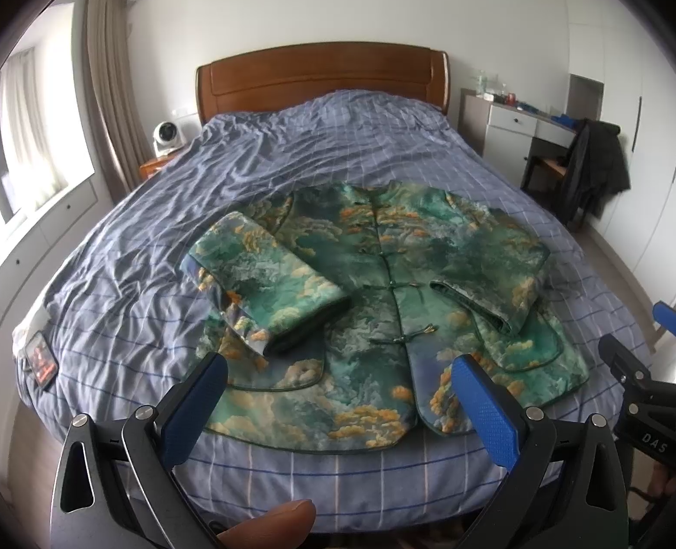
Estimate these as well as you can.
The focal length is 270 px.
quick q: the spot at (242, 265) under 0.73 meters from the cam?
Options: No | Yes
Yes
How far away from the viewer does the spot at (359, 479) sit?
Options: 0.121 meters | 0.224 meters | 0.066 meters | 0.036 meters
0.224 meters
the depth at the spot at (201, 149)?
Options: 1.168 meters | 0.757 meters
1.168 meters
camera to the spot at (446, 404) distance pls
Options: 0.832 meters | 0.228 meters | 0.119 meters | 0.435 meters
0.228 meters
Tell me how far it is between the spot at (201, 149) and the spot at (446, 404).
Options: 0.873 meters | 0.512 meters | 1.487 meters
1.487 meters
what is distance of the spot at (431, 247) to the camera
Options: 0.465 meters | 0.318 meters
0.465 meters
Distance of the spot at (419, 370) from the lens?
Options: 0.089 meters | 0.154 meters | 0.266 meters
0.266 meters
